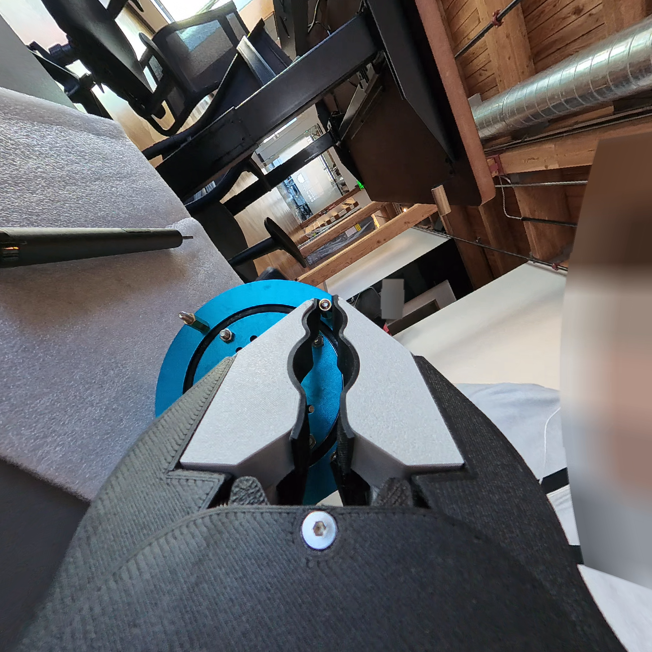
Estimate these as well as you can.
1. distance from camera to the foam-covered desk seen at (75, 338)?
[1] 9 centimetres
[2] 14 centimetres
[2] 14 centimetres
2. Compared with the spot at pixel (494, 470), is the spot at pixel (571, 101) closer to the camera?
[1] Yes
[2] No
[2] No
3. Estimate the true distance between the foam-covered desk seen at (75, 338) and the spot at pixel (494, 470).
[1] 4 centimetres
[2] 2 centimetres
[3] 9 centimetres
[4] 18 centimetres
[4] 18 centimetres
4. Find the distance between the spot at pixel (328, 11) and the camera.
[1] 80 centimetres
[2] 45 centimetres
[1] 80 centimetres
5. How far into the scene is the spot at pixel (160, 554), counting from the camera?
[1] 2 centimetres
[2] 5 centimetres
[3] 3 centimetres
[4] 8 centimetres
[2] 5 centimetres
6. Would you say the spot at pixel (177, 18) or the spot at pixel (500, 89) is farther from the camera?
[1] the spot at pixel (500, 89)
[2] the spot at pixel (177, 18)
[2] the spot at pixel (177, 18)
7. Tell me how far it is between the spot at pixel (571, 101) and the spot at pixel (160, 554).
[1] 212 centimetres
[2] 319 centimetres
[2] 319 centimetres
